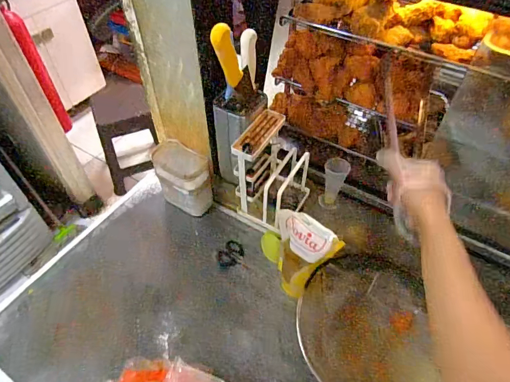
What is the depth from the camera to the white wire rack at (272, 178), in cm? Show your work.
Opposite edges: (266, 109), (277, 232)
Real size parallel to the image plane: about 27.2 cm
Size in the image = sqrt((277 - 266)^2 + (232 - 109)^2) = 123 px
Focal length: about 370 px
Distance = focal length * real size / size in the image = 370 * 27.2 / 123 = 81.8 cm
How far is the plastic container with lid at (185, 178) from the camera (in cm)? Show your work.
Opposite edges: (174, 139), (195, 216)
Real size parallel to the image plane: about 20.9 cm
Size in the image = sqrt((195 - 174)^2 + (216 - 139)^2) = 80 px
Distance = focal length * real size / size in the image = 370 * 20.9 / 80 = 96.7 cm
